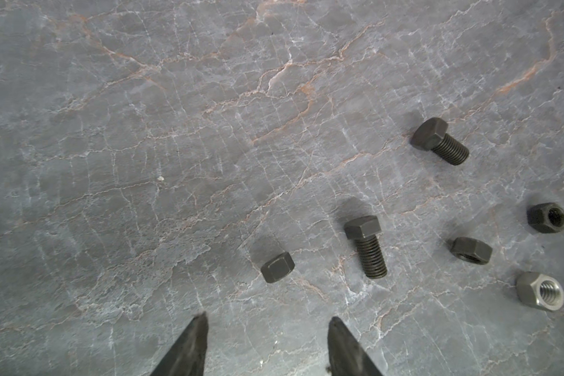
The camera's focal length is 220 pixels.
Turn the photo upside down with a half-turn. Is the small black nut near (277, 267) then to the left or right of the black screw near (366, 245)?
right
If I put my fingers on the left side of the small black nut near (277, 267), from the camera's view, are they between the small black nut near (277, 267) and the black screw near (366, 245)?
no
